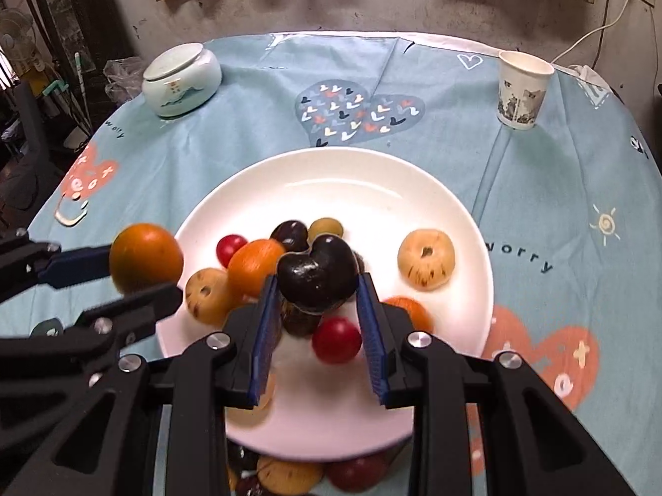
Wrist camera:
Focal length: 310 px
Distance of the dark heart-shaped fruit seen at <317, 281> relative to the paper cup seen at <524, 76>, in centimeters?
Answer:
About 31.7 cm.
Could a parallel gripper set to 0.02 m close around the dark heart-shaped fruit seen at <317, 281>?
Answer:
No.
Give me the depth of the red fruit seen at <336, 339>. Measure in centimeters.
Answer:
About 17.9 cm from the camera.
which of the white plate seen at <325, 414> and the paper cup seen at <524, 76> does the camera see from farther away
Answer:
The paper cup, it's more distant.
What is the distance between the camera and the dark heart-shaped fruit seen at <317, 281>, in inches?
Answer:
Depth: 4.3 in.
